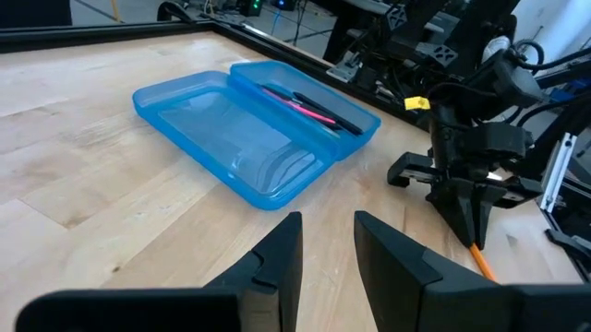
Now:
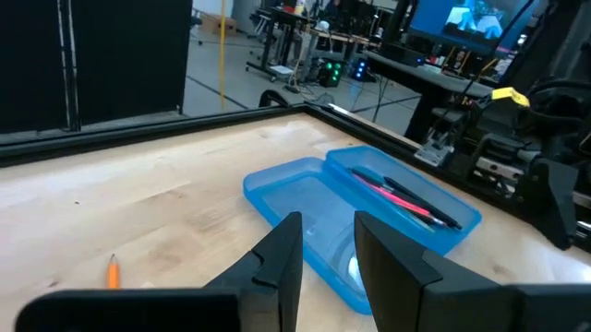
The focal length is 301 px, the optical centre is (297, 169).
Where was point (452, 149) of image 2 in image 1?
[360, 65]
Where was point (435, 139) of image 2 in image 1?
[348, 59]
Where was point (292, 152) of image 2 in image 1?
[196, 70]
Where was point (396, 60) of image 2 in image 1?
out of view
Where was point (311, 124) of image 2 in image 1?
[219, 43]
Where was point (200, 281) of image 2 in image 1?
[85, 194]
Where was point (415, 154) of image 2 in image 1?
[327, 71]
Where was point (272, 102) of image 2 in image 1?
[173, 17]
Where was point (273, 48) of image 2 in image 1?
out of view
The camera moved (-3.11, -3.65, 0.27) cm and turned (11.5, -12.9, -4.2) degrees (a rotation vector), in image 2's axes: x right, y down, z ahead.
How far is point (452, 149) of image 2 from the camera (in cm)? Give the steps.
Match in image 1: (360, 65)
Lens distortion: small
With the camera's turn undone = (360, 65) rotated by (-11.5, 12.9, 4.2) degrees = (436, 131)
Disparity in y = 131 - 149 = -18 px
Pixels from centre = 131 - 169 = -38 px
Depth = (focal length * move down - pixels from centre * move ahead) / disparity = (301 * (-3.65) - (-38) * 0.27) / (-18) = (-1098.65 - (-10.26)) / (-18) = -1088.39 / (-18) = 60.5 cm
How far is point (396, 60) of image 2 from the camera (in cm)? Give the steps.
Match in image 1: out of view, so can't triangulate
Depth by eye: about 111.8 cm
